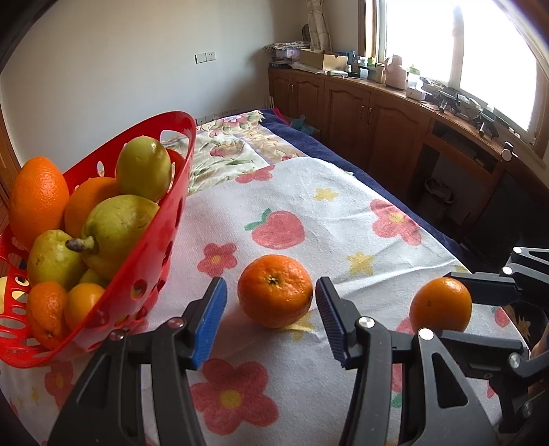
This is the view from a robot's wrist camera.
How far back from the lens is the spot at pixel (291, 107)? Depth: 161 centimeters.
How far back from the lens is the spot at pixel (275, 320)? Depth: 11 centimeters.
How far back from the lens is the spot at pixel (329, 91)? Depth: 117 centimeters.
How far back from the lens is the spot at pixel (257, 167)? Depth: 74 centimeters.
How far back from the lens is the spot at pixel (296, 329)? Depth: 13 centimeters.
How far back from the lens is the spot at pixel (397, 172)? Depth: 104 centimeters.
